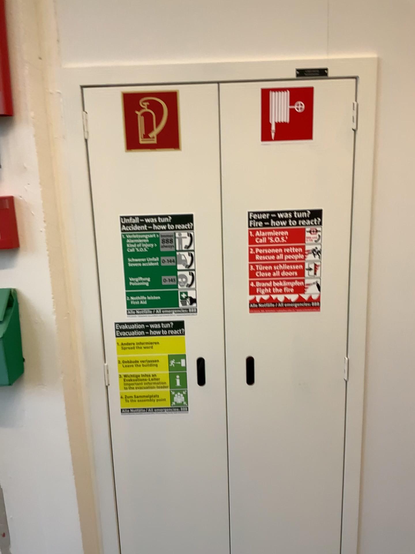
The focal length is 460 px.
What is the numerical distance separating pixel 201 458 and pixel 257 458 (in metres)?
0.17

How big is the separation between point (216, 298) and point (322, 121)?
0.55 metres

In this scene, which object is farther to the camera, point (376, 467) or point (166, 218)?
point (376, 467)

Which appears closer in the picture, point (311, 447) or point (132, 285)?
point (132, 285)

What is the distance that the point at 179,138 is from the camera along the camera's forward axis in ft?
3.97

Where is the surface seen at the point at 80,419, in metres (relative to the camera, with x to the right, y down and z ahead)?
(-0.37, 0.44, 1.36)

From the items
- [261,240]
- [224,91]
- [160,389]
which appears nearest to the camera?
[224,91]

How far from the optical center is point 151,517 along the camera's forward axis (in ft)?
4.71

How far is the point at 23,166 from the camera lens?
1183mm

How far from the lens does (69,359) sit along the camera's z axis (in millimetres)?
1317

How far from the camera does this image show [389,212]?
1.22m

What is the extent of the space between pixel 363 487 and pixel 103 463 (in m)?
0.80

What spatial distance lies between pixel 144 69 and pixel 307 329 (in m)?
0.82

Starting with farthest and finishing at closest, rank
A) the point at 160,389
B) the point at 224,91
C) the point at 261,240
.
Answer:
1. the point at 160,389
2. the point at 261,240
3. the point at 224,91

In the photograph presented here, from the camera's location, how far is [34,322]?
127cm

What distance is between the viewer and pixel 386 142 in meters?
1.20

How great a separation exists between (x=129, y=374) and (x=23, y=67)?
86 cm

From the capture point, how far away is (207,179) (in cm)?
123

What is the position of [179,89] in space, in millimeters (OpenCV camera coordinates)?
(-70, -466, 1183)

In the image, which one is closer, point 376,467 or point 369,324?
point 369,324

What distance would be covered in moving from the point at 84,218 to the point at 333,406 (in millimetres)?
891

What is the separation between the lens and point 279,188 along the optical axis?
123cm

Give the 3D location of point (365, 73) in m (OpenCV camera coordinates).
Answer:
(0.40, -0.50, 1.17)
